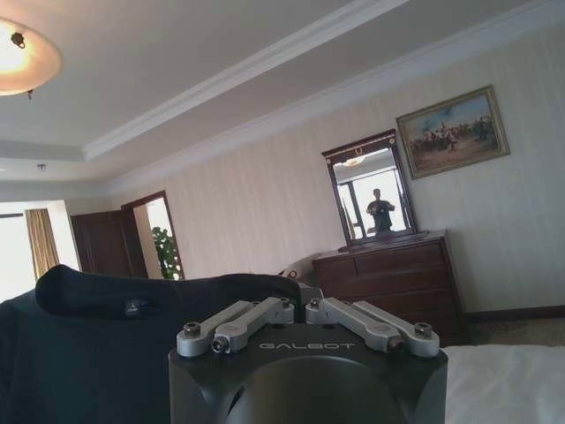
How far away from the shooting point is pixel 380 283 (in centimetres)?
295.6

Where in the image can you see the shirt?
(106, 344)

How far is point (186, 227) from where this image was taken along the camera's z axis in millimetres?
4539

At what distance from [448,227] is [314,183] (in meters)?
1.351

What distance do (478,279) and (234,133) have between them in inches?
114.88

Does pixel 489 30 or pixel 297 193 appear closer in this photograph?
pixel 489 30

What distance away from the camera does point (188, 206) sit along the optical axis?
4.488 m

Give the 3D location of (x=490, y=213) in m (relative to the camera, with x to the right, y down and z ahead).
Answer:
(1.819, -0.011, 2.951)

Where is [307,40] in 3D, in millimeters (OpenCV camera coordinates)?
(211, -1280, 2522)

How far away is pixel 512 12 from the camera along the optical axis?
107.48 inches

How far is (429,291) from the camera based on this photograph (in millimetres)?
2775

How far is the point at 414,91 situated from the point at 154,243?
3880mm

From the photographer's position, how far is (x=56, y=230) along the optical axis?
15.022 ft

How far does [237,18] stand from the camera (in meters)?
2.157

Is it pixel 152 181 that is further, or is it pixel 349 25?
pixel 152 181

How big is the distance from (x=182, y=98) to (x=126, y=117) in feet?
1.993

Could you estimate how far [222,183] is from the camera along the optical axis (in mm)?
4204
